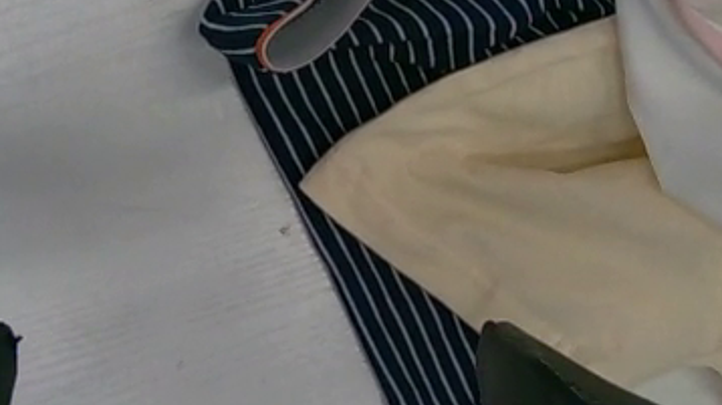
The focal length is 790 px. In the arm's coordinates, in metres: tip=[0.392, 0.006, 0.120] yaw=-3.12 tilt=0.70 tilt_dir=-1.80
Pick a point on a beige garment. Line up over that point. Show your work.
Beige garment: at (505, 186)
Spot straight below the gripper: (190, 225)
Error right in the picture ≈ 0.101 m
Error up in the picture ≈ 0.013 m
Picture right, in the arm's axes = (cos(yaw), sin(yaw)) = (cos(-3.12), sin(-3.12)) = (-1.000, -0.022)
Picture up, in the arm's axes = (-sin(yaw), cos(yaw)) = (0.022, -1.000)
Move = error right × picture right + error up × picture up = 0.101 × (-1.000, -0.022) + 0.013 × (0.022, -1.000) = (-0.101, -0.015) m
New position = tip + move = (0.392, 0.006) + (-0.101, -0.015) = (0.291, -0.009) m
Length of the move = √((-0.101)² + (-0.015)²) = 0.102 m
Lined up before moving (within 0.02 m)? 0.102 ≥ 0.02, so no
